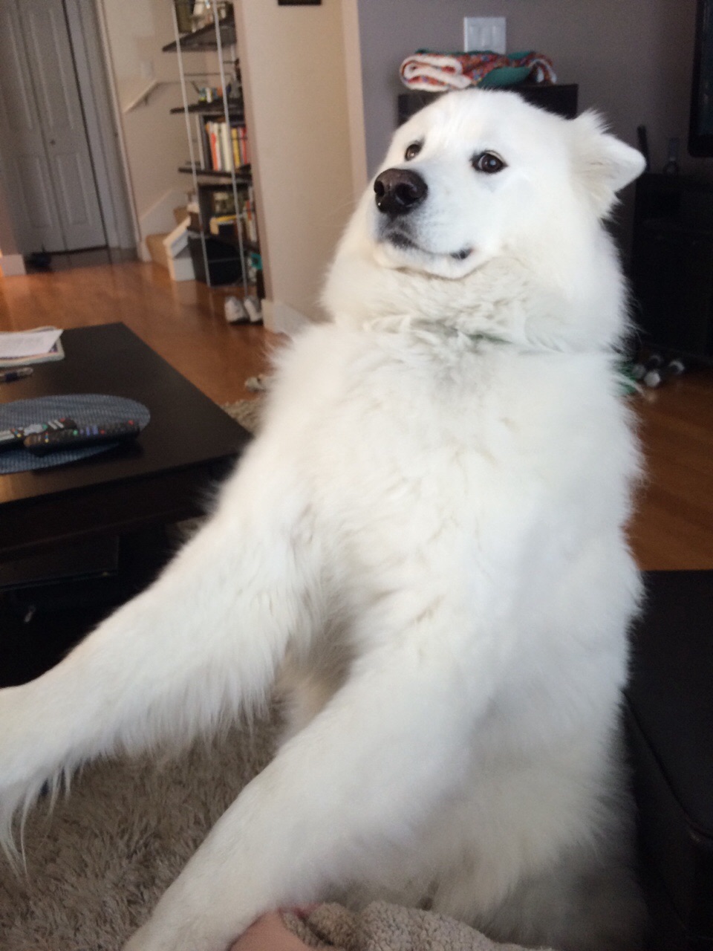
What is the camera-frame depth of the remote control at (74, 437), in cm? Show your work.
Edges: (23, 446), (140, 426)
Real span across the view ≈ 21.6 cm
Span in the image = √((140 - 23)² + (446 - 426)²) = 119 px
Focal length ≈ 760 px
Depth = focal length · real span / span in the image = 760 · 21.6 / 119 = 137.9 cm
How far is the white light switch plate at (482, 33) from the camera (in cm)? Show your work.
Edges: (463, 35), (506, 35)
Real span across the view ≈ 17.7 cm
Span in the image = 506 - 463 = 43 px
Depth = focal length · real span / span in the image = 760 · 17.7 / 43 = 312.8 cm
